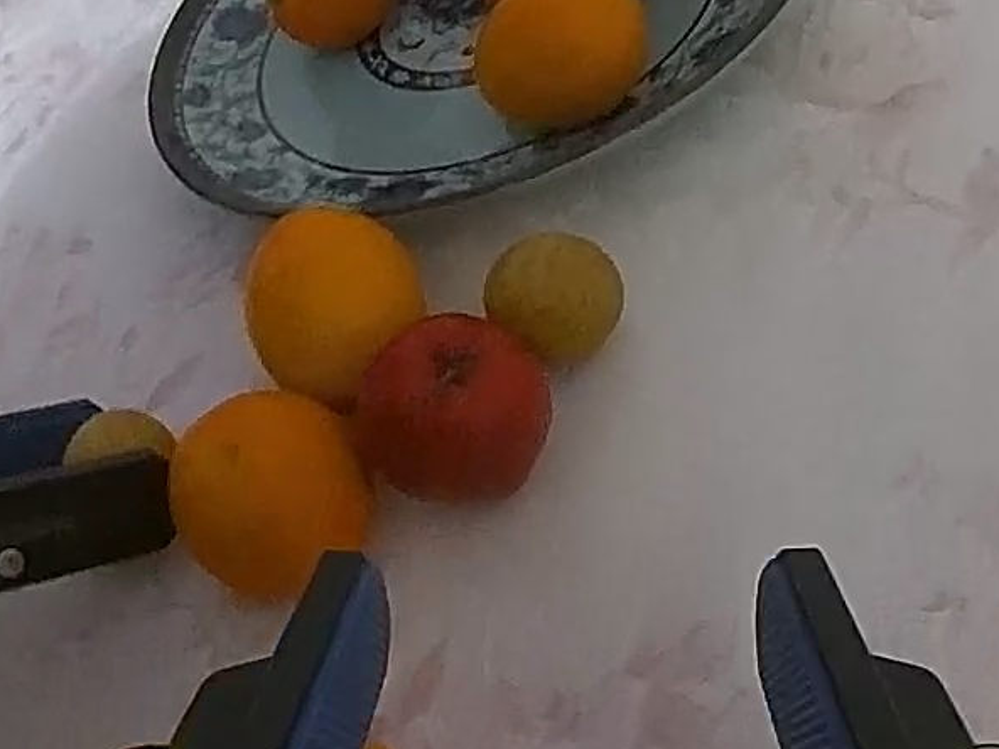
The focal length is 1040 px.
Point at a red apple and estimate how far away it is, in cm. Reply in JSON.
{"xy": [449, 422], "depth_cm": 15.6}
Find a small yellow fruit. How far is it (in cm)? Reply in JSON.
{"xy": [552, 292], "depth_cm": 17.5}
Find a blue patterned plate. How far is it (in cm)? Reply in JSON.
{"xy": [270, 123], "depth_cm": 24.9}
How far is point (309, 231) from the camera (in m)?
0.184
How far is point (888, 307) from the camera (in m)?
0.177
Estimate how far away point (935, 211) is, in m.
0.185
